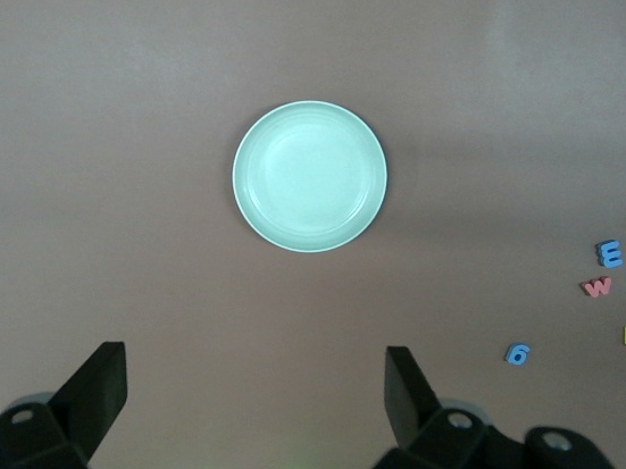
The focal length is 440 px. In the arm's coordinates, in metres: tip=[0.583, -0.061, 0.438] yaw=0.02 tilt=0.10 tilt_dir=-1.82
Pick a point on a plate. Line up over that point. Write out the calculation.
Plate: at (309, 167)
Spot straight below the gripper: (285, 187)
Error right in the image ≈ 0.034 m
Error up in the image ≈ 0.026 m
Image right, in the arm's axes = (cos(yaw), sin(yaw)) = (cos(0.02), sin(0.02)) = (1.000, 0.020)
Image up, in the arm's axes = (-sin(yaw), cos(yaw)) = (-0.020, 1.000)
Move = error right × image right + error up × image up = 0.034 × (1.000, 0.020) + 0.026 × (-0.020, 1.000) = (0.033, 0.027) m
New position = tip + move = (0.583, -0.061) + (0.033, 0.027) = (0.616, -0.034) m
Length of the move = √(0.033² + 0.027²) = 0.043 m
Lined up before moving (within 0.02 m)? 0.043 ≥ 0.02, so no
